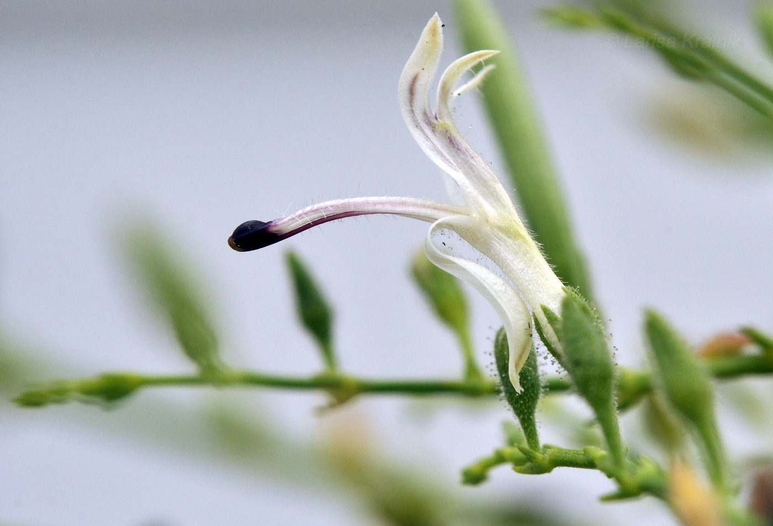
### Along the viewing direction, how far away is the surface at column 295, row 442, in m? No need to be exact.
Around 0.07 m

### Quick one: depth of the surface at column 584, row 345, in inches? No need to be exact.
Around 2 in

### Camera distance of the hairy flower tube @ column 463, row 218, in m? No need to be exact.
Around 0.05 m

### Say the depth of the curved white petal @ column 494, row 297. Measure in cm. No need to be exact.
Around 5 cm

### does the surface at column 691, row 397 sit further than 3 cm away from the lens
Yep

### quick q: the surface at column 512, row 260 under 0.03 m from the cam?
Nope

